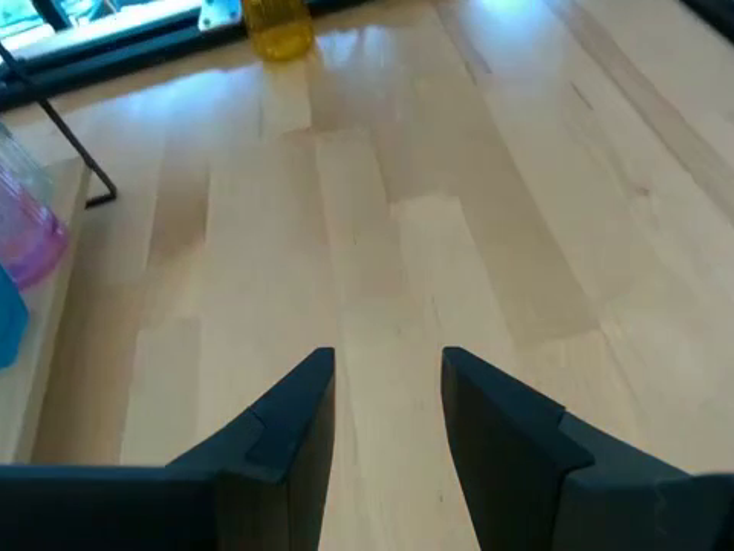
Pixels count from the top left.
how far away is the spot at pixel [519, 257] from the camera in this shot 0.310 meters
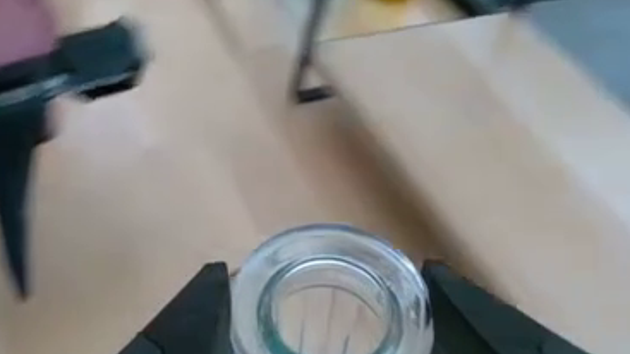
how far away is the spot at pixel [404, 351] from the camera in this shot 0.098 meters
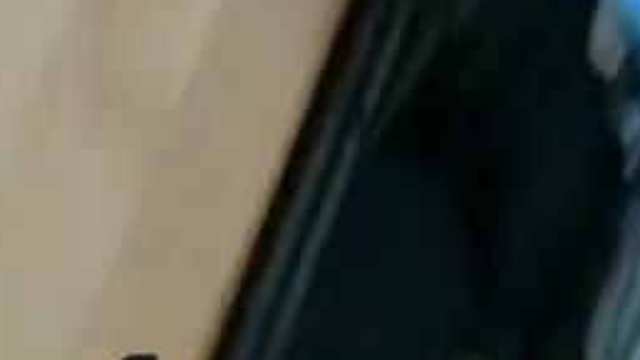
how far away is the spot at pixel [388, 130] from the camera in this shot 0.334 meters
